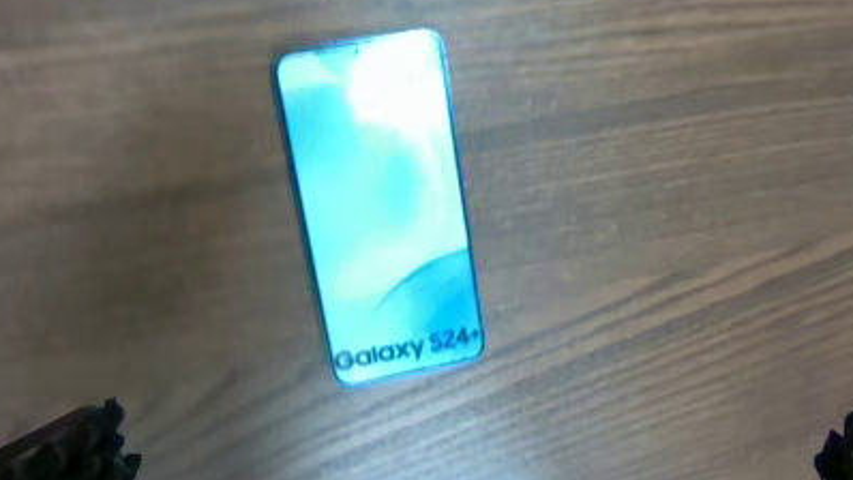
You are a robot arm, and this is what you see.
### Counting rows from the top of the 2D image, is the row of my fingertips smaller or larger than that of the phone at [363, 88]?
The row number is larger for the fingertips.

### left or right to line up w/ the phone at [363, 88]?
Left, as far as I can tell.

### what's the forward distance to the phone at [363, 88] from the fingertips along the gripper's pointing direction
Roughly 226 millimeters.

